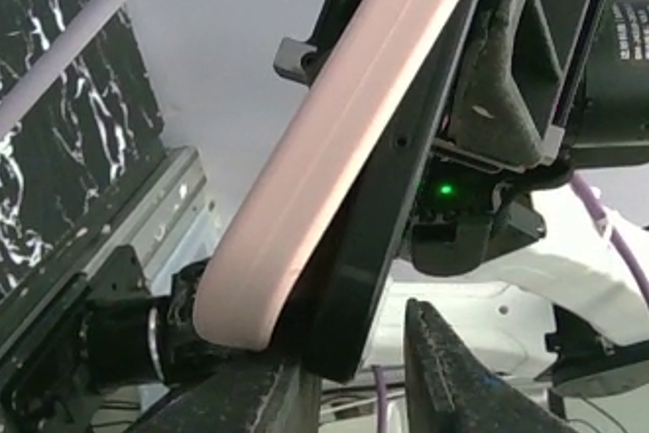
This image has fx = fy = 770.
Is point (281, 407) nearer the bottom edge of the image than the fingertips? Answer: yes
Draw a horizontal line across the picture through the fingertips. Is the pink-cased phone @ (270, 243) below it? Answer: no
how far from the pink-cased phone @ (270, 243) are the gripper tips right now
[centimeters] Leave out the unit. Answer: 4.9
